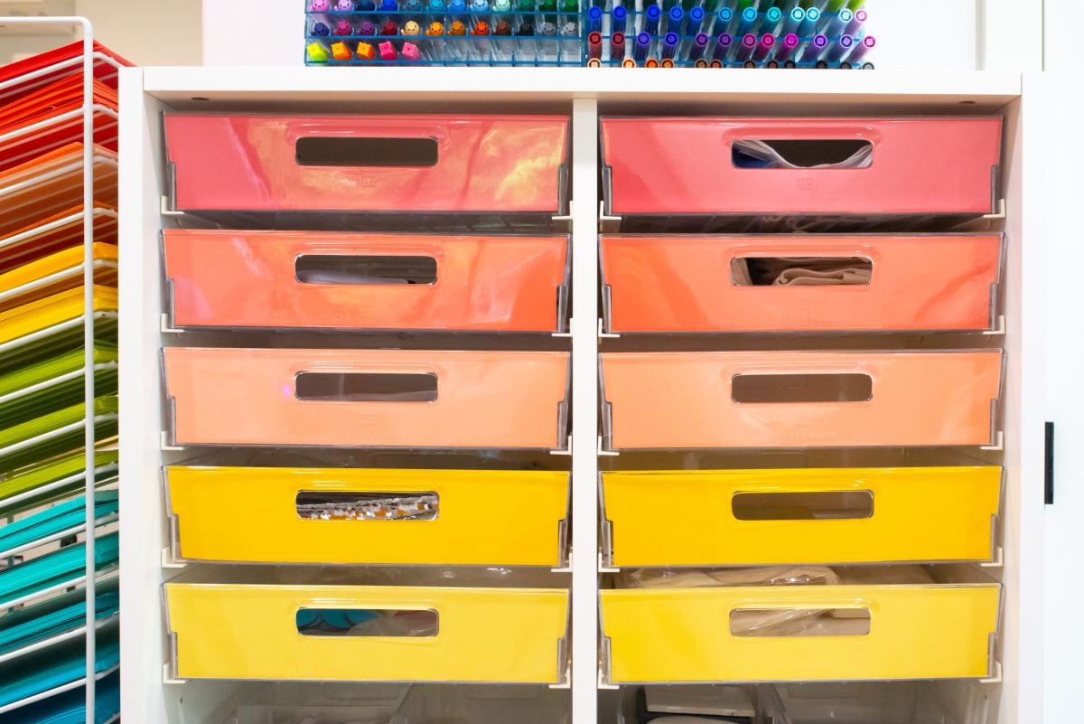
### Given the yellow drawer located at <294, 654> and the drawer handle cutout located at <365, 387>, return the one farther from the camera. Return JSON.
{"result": "drawer handle cutout"}

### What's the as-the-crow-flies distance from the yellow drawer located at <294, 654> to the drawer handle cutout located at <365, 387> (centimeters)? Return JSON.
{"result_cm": 25.9}

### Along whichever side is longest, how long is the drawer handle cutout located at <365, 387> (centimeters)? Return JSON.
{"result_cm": 14.2}

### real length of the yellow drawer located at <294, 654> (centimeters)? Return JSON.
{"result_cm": 33.1}

